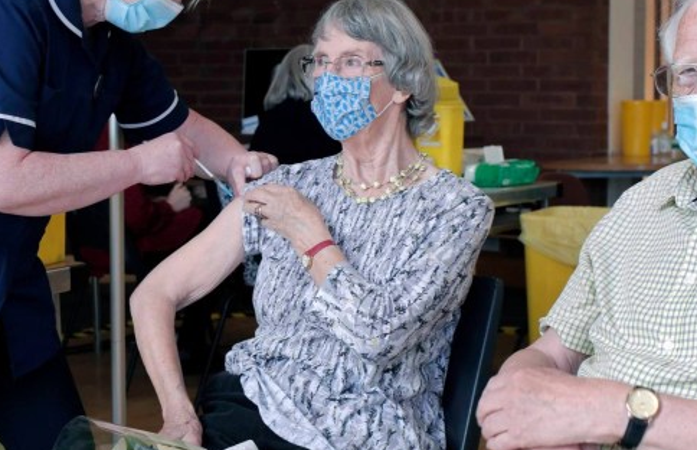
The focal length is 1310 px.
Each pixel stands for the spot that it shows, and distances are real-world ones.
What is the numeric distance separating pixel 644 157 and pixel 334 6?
15.9 ft

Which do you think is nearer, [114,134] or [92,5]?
[92,5]

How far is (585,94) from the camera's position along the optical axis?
22.4 ft

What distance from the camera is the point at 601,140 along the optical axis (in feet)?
22.8

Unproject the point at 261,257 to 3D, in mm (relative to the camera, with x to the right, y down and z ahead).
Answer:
(-134, 50, 2010)

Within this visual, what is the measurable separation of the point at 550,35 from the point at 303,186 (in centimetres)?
502

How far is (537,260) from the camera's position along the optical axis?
2.65m

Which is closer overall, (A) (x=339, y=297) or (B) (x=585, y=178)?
(A) (x=339, y=297)

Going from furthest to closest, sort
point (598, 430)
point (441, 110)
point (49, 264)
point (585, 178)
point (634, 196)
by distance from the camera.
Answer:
1. point (585, 178)
2. point (441, 110)
3. point (49, 264)
4. point (634, 196)
5. point (598, 430)

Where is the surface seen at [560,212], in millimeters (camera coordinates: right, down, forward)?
(423, -25, 2625)

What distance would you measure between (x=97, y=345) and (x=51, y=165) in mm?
3462

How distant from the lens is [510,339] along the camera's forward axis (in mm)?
5738

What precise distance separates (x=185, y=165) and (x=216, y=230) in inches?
5.1

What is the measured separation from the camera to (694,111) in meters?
1.60

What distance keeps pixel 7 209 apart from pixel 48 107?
0.19 meters

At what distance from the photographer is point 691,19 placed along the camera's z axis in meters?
1.65

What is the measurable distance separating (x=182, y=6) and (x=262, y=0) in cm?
491

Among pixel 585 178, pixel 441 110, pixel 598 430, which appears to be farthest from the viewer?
pixel 585 178

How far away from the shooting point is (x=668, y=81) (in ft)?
5.53

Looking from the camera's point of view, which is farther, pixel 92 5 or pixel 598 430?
pixel 92 5

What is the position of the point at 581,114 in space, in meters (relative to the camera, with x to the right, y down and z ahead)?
(1.21, -0.57, 6.86)

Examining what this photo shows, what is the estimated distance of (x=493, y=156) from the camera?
495 cm

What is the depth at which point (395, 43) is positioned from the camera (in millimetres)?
2027
